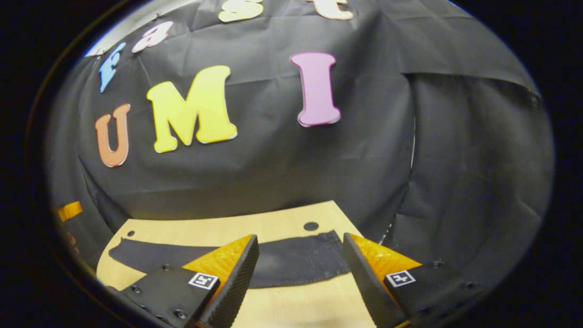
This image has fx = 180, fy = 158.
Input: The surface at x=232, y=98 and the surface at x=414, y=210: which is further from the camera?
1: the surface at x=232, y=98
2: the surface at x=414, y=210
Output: 2
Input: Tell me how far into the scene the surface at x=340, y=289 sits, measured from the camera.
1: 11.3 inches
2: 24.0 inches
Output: 1
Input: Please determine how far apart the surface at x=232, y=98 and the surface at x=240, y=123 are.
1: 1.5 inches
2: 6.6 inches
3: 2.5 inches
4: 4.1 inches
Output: 4
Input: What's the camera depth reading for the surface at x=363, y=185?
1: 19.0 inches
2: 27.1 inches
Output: 2
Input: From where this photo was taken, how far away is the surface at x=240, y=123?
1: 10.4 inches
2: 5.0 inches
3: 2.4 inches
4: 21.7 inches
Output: 4
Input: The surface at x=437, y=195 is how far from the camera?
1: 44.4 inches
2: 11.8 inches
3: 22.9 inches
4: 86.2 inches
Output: 3
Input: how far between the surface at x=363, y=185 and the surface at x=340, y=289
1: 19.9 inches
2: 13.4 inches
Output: 1
